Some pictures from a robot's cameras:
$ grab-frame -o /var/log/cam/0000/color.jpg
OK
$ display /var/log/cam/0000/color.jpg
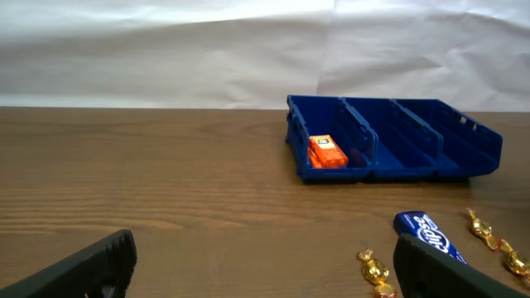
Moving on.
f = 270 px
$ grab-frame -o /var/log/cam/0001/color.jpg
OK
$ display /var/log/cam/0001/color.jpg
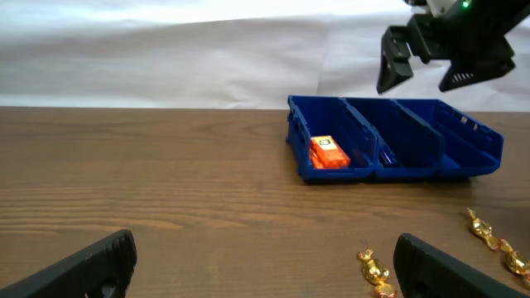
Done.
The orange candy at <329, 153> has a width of 49 mm.
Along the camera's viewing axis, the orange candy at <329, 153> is 391 mm out.
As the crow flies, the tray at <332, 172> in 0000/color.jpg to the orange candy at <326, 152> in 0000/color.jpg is 31 mm.
